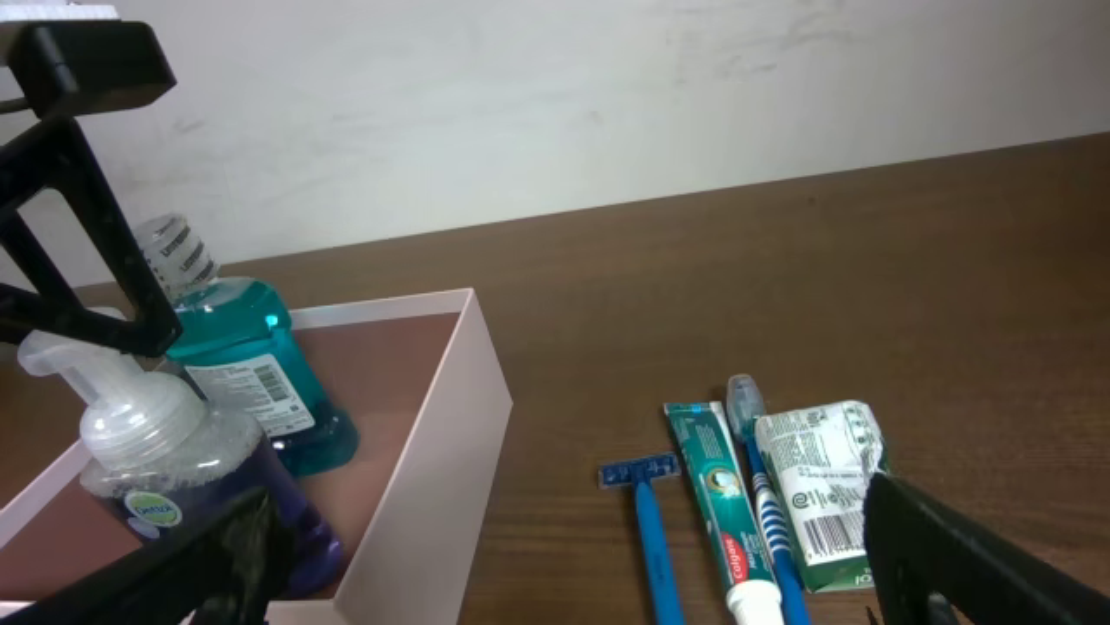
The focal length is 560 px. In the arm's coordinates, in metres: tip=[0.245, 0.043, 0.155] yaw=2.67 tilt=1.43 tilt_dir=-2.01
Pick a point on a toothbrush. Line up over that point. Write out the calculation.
Toothbrush: pixel (763, 509)
Spot straight below the gripper: below the image
Offset right in the image ≈ 0.067 m
Offset up in the image ≈ 0.108 m
Image right, in the arm's axes = (cos(yaw), sin(yaw)) = (cos(2.67), sin(2.67)) = (-0.891, 0.454)
Image up, in the arm's axes = (-sin(yaw), cos(yaw)) = (-0.454, -0.891)
Move = offset right × image right + offset up × image up = 0.067 × (-0.891, 0.454) + 0.108 × (-0.454, -0.891) = (-0.109, -0.066) m
New position = tip + move = (0.245, 0.043) + (-0.109, -0.066) = (0.136, -0.023) m
Distance to move = √((-0.109)² + (-0.066)²) = 0.127 m
Lined up already (within 0.02 m)? 0.127 ≥ 0.02, so no
